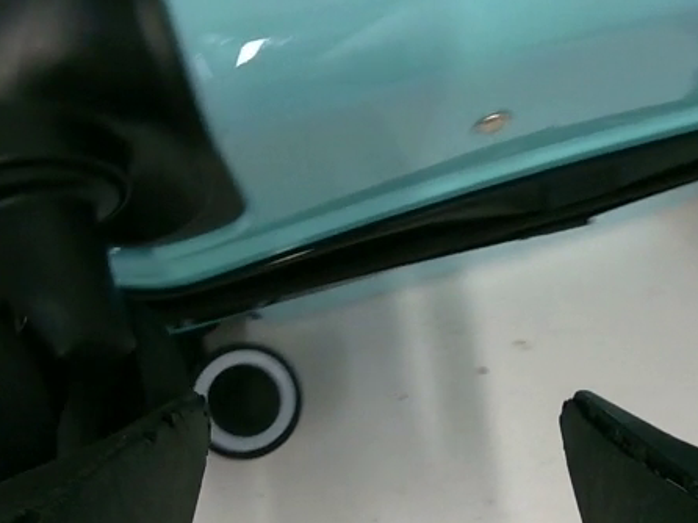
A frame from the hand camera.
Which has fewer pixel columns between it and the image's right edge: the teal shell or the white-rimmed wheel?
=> The teal shell
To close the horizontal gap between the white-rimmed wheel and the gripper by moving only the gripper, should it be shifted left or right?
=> Left
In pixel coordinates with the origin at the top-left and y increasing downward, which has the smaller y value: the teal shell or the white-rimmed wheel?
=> The teal shell
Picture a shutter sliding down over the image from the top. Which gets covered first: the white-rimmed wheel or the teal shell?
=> The teal shell
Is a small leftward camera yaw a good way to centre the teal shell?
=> No
